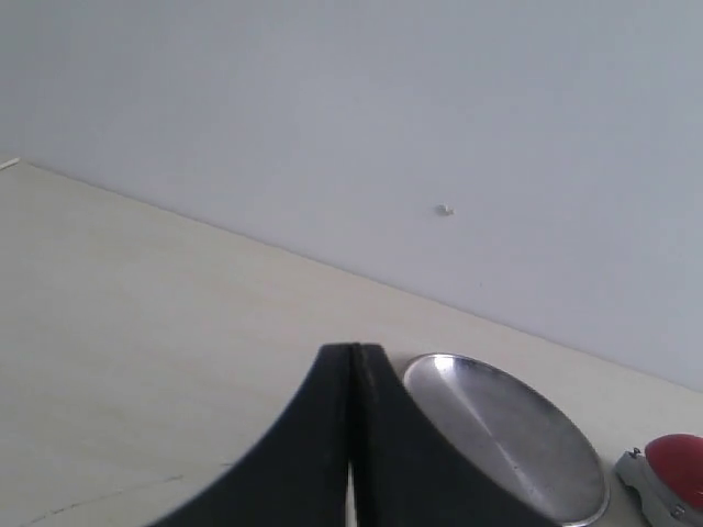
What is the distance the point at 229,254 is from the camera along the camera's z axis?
2.111 ft

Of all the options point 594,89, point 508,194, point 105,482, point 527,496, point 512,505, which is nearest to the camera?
point 512,505

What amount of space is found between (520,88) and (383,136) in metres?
0.16

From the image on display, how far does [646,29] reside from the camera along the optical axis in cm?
59.4

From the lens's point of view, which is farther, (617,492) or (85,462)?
(617,492)

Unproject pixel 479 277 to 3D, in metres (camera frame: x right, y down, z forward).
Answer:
(0.173, 0.051, 0.719)

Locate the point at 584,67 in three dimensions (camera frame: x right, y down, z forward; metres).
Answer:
(0.263, -0.192, 0.611)

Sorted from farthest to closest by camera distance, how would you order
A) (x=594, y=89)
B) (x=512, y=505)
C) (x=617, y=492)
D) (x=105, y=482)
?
(x=594, y=89), (x=617, y=492), (x=105, y=482), (x=512, y=505)

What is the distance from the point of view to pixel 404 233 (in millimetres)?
696

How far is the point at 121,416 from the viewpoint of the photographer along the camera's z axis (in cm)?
37.6

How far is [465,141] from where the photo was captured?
0.65 meters

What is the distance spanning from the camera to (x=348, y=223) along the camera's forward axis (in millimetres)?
692

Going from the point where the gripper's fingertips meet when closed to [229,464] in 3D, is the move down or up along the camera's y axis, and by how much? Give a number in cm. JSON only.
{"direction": "down", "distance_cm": 12.3}

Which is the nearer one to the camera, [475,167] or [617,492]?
[617,492]

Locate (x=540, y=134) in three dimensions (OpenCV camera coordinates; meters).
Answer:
(0.226, -0.123, 0.641)

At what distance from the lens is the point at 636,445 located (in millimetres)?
587

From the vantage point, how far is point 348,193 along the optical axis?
2.218ft

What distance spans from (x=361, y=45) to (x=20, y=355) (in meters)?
0.45

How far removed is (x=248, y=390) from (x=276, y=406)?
0.03m

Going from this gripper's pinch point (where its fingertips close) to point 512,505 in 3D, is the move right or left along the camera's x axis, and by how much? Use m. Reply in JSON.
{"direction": "right", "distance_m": 0.017}

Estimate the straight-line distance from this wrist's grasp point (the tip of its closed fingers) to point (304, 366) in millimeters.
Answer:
394

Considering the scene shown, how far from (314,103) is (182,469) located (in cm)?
42.0

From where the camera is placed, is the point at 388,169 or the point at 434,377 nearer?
the point at 434,377

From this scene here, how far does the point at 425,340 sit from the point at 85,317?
357 mm

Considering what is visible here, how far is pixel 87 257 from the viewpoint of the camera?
535 millimetres

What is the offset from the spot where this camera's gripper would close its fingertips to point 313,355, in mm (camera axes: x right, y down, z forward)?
(-36, 80, 401)

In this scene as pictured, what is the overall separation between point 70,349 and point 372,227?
0.38m
